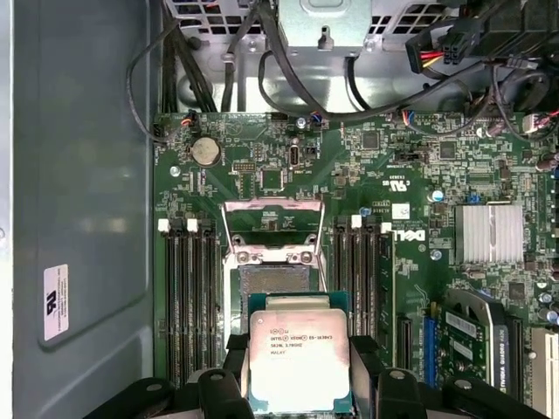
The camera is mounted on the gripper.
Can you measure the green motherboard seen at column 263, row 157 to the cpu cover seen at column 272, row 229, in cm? Roughly 5.4 centimeters.
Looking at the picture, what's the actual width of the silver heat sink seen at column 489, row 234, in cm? 4.6 centimeters, roughly.
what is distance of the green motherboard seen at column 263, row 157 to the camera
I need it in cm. 25.9 centimeters from the camera.
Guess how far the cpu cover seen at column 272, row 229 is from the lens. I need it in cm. The depth is 25.8 centimeters.
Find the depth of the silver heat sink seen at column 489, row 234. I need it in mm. Somewhere near 247 millimeters.
